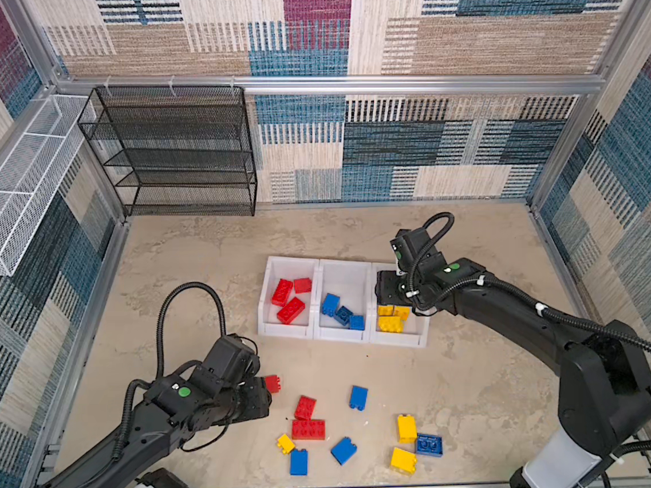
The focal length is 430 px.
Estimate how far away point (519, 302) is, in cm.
56.0
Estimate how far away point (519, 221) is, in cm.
118.6
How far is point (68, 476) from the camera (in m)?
0.463
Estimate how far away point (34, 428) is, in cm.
87.8
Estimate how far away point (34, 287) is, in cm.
88.7
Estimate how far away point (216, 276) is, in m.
1.081
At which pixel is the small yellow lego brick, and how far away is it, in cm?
(285, 445), 81.9 cm
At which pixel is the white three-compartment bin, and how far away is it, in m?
(300, 296), 1.020 m
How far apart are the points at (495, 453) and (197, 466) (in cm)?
55.9
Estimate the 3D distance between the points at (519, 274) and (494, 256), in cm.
7.2
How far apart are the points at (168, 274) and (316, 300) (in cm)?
40.1
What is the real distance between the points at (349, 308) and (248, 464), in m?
0.384
